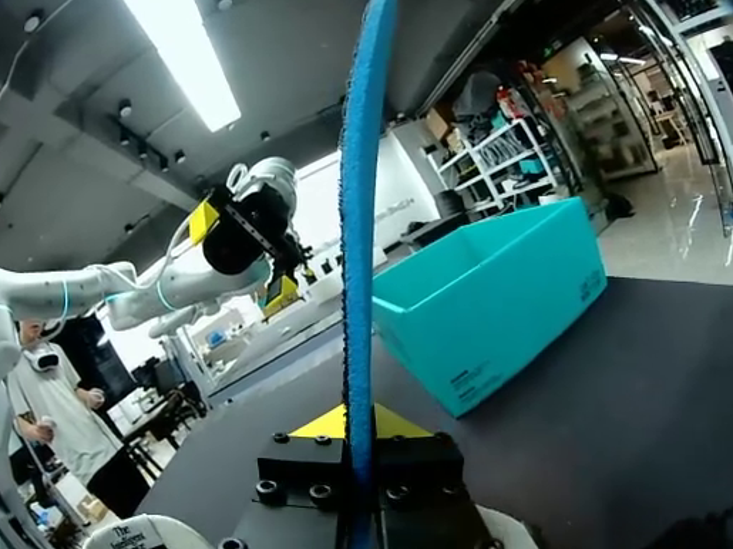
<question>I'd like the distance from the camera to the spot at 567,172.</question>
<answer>238.0 cm</answer>
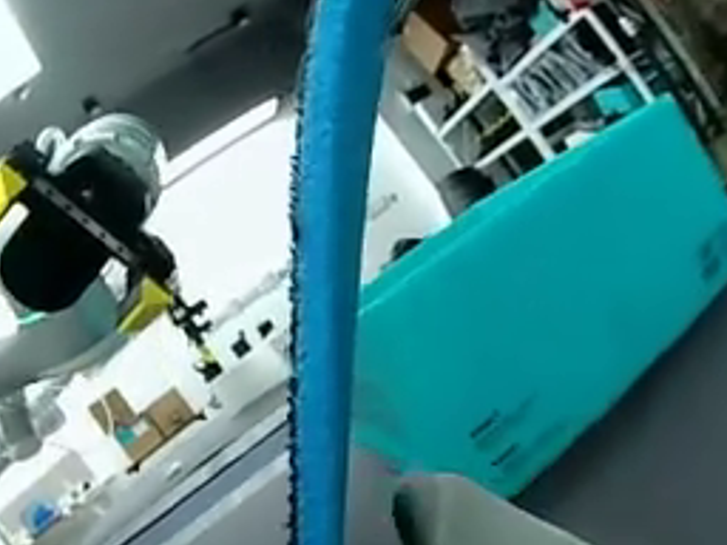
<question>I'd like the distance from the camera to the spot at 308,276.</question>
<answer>7.3 cm</answer>
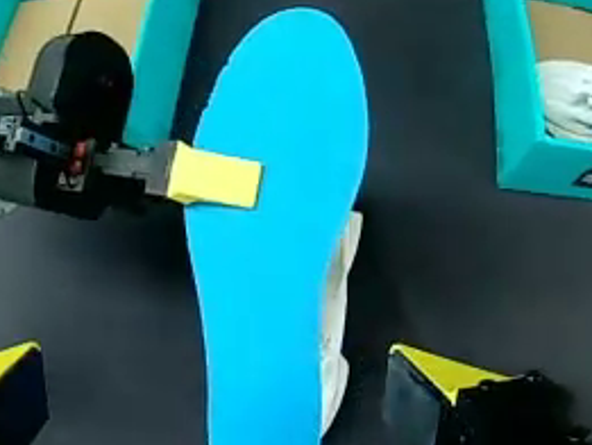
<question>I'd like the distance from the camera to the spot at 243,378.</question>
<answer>22.8 cm</answer>
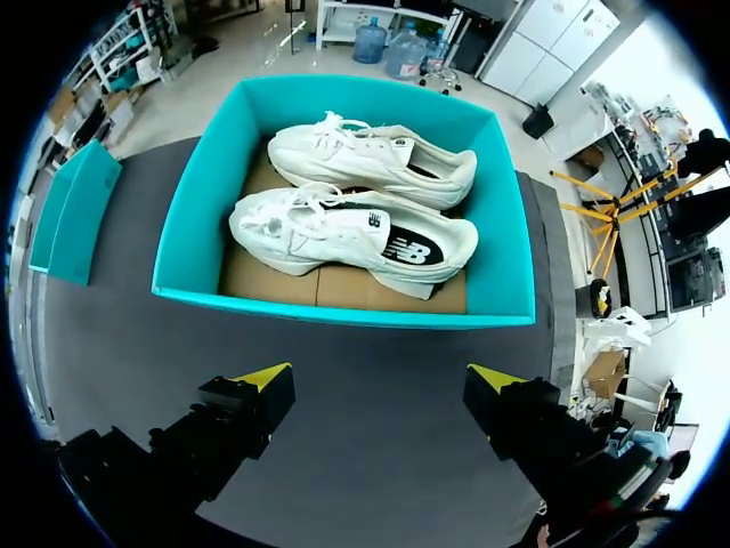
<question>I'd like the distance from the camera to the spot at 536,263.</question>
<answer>38.9 cm</answer>
